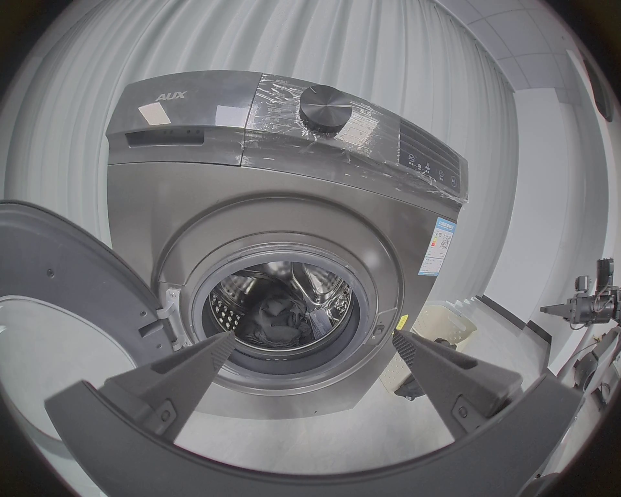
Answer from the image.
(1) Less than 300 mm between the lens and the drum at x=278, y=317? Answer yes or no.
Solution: No
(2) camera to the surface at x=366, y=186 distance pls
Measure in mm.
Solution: ~201 mm
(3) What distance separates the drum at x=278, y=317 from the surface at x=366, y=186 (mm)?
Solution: ~415 mm
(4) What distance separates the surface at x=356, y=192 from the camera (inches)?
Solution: ~7.9 in
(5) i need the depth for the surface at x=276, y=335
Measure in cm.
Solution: ~42.2 cm
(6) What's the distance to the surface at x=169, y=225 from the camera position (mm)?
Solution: ~174 mm
